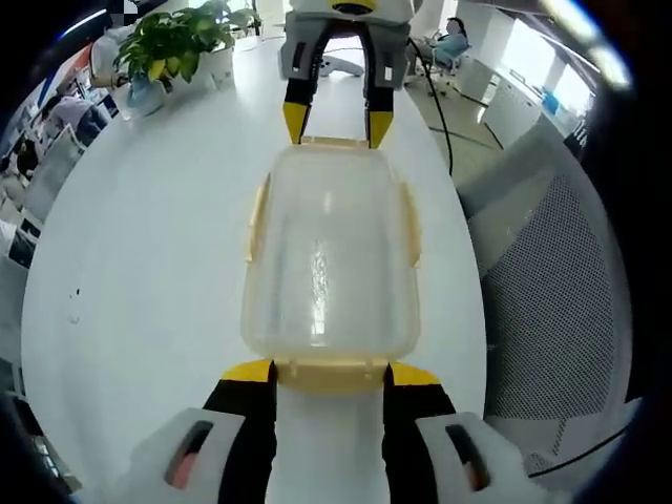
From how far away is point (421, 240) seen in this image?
0.237 metres

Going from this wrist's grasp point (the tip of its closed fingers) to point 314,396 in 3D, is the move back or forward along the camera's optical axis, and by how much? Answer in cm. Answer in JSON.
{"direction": "forward", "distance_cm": 4.4}

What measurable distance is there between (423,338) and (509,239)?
180 millimetres

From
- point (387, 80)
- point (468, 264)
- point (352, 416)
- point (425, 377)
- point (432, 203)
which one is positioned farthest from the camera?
point (432, 203)

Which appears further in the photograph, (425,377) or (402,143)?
(402,143)

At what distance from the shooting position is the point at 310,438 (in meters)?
0.151

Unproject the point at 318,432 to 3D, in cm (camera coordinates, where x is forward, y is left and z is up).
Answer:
(15.4, 1.3, -15.3)

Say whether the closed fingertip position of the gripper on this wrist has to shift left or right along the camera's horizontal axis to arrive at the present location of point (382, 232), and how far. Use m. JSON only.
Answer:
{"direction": "right", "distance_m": 0.049}

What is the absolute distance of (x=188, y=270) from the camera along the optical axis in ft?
0.683

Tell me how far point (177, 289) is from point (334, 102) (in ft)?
1.347

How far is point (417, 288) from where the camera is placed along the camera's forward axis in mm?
207

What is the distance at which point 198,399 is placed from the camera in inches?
6.12

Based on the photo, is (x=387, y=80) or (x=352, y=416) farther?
(x=352, y=416)

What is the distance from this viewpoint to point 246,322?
183mm

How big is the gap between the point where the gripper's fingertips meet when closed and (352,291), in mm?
67

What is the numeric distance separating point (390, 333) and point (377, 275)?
5.1 centimetres

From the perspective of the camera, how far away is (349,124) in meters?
0.321

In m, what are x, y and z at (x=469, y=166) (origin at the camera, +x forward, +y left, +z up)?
(1.563, -1.201, 0.823)

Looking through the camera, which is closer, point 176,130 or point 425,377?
point 425,377

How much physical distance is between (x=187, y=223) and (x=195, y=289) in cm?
9.1

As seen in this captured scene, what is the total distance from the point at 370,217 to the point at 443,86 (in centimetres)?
384.9

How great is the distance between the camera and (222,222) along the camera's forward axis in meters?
0.234

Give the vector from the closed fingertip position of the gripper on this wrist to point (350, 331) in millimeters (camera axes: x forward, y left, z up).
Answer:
(47, -16, -6)

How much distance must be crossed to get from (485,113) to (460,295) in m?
3.374

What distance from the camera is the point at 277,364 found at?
0.340 feet

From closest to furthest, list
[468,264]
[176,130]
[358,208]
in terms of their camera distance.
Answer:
[358,208] → [468,264] → [176,130]

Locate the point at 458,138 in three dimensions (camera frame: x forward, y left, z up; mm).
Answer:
(1742, -1265, 1233)
